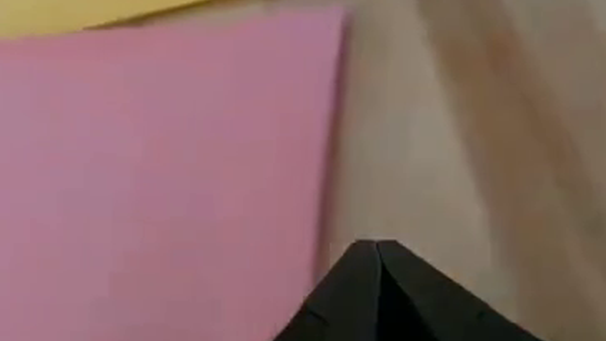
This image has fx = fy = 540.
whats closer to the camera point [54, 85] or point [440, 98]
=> point [440, 98]
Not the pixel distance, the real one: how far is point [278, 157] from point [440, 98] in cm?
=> 4.7 centimetres
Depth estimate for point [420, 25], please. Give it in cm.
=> 15.7 centimetres
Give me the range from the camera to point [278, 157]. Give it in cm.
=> 14.9 centimetres
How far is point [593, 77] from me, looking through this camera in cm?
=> 13.4 centimetres
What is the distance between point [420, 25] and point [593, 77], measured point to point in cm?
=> 5.0 centimetres
